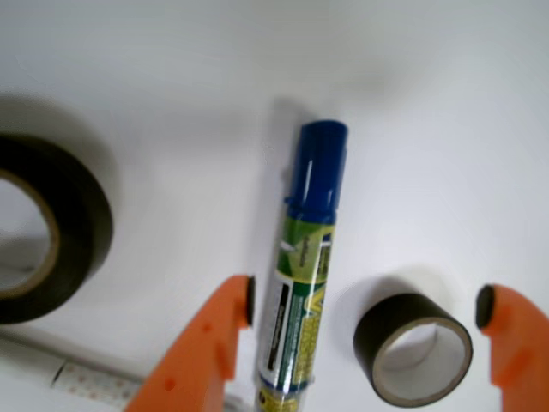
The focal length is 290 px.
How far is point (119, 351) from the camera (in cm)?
11.9
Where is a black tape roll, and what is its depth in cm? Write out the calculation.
Location: (67, 195)
Endpoints: (56, 146), (56, 307)
Apparent span = 307 - 146 = 161 px
Physical span ~ 5.3 cm
Depth = focal length * physical span / apparent span = 290 * 5.3 / 161 = 9.5 cm
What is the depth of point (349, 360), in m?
0.137
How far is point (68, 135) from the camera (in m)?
0.100
